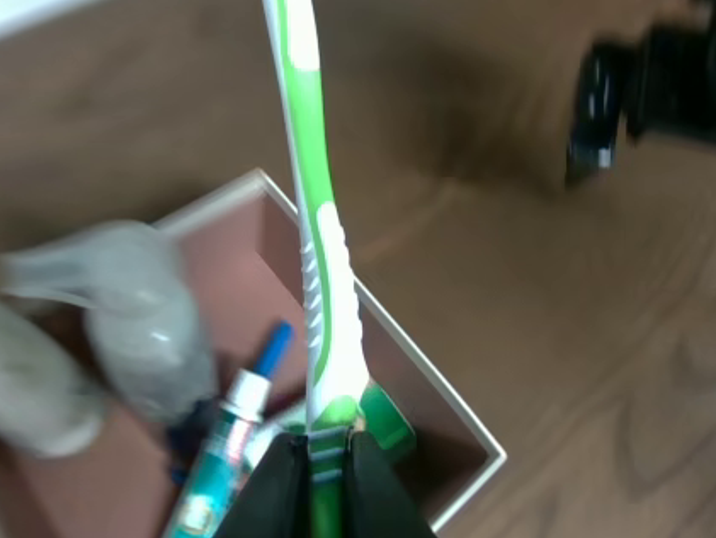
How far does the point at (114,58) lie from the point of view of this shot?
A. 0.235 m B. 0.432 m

B

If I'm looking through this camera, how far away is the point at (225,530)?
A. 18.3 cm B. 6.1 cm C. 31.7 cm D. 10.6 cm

B

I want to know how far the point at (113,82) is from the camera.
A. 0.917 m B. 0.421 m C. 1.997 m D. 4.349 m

B

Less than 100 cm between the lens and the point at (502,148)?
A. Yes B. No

A

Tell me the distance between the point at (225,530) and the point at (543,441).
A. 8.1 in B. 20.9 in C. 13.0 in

C

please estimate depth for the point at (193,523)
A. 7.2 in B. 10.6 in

B

